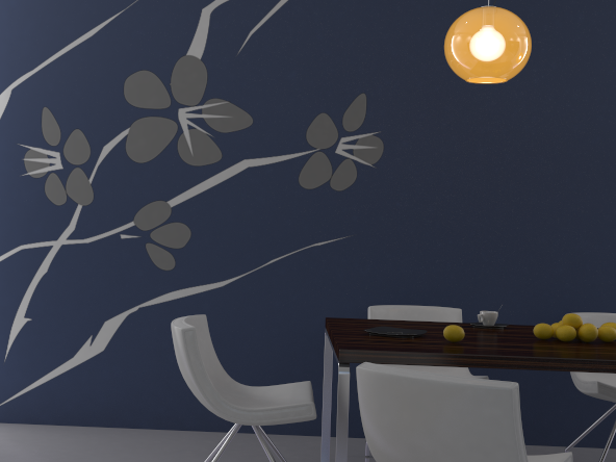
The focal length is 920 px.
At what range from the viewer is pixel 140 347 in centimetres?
539

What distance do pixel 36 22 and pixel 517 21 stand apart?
116 inches

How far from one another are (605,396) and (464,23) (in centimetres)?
197

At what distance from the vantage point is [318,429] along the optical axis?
5419 mm

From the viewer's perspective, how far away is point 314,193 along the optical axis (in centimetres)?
541

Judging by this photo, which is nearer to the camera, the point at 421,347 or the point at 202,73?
the point at 421,347

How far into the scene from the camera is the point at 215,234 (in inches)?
212

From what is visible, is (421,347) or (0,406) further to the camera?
(0,406)

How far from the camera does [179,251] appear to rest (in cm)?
539

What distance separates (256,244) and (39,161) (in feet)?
4.50

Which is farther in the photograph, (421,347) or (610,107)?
(610,107)

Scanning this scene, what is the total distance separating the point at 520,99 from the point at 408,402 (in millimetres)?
3143

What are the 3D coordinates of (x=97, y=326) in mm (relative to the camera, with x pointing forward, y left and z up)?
(5383, 1234, -557)

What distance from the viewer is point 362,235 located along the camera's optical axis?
213 inches

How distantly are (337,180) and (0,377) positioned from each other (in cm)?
228

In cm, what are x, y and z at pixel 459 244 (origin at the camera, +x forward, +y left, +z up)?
(543, -88, -7)

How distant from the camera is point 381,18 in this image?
17.7 ft

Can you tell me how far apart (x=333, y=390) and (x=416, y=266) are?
87 centimetres

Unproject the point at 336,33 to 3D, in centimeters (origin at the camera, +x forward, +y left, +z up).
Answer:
(540, -17, 116)

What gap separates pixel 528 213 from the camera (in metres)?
5.44

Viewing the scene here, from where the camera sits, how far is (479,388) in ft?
8.59
